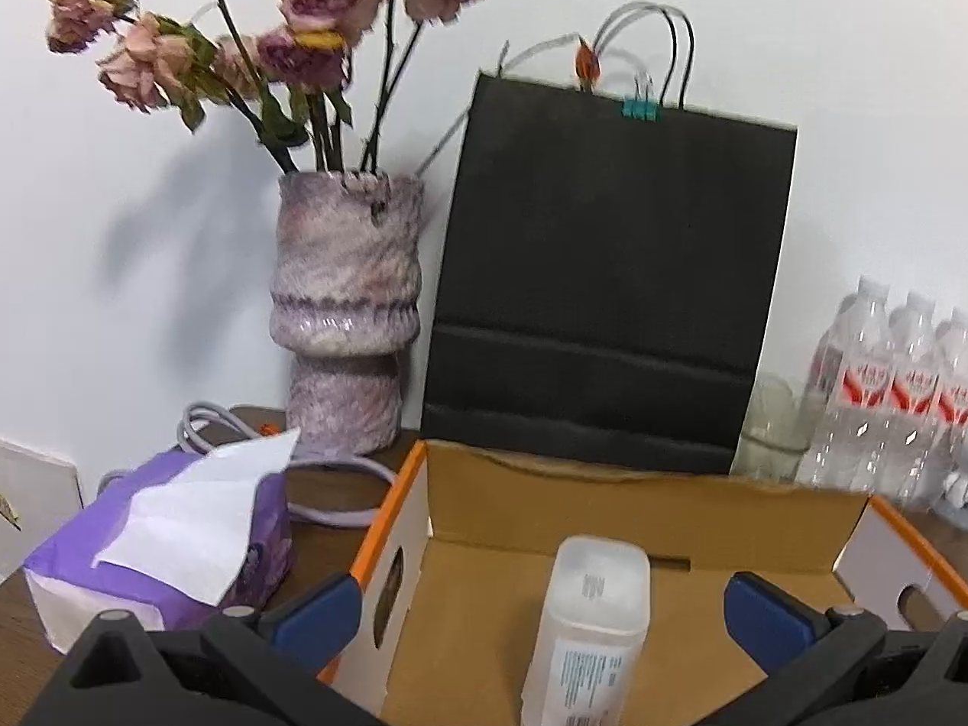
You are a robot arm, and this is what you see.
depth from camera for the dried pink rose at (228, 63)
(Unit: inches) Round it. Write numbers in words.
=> thirteen inches
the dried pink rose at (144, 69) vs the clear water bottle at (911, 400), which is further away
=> the clear water bottle
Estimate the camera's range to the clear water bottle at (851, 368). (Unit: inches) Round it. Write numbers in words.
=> nineteen inches
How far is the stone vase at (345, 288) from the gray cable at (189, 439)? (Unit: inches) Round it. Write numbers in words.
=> eight inches
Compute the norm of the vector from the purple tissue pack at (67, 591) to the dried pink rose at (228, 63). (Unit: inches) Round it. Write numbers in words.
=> fifteen inches
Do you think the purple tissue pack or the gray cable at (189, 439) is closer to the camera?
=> the purple tissue pack
